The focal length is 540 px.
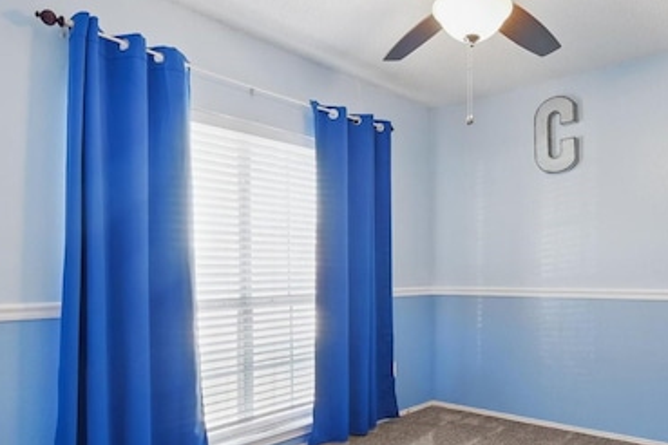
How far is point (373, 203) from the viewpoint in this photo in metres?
3.53

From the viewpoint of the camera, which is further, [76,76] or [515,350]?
[515,350]

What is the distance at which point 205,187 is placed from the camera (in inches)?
111

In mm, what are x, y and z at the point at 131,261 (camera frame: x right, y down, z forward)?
(-808, 170, 2355)

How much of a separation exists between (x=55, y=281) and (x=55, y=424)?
56cm

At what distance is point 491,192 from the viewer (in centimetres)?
375

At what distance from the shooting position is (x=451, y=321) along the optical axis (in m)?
3.90

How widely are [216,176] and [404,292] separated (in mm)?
1611

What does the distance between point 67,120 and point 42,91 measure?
15cm

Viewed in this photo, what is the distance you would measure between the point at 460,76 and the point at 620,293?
67.3 inches

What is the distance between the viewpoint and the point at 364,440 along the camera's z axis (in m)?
3.13

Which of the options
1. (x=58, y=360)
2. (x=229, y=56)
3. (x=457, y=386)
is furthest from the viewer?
(x=457, y=386)

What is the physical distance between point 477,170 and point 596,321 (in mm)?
1376

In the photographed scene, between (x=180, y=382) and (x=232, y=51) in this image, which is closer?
(x=180, y=382)

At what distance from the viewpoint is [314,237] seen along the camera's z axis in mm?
3241

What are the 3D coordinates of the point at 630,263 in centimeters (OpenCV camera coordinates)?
(178, 24, 298)

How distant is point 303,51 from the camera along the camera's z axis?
10.6ft

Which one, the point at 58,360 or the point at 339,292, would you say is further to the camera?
the point at 339,292

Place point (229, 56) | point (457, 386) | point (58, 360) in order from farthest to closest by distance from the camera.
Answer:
point (457, 386) > point (229, 56) > point (58, 360)

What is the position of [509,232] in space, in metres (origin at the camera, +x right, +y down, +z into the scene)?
(1.24, 0.07, 3.62)

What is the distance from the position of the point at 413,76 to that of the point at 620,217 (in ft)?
5.24

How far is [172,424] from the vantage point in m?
2.48

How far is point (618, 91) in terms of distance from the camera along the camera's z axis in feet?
10.2
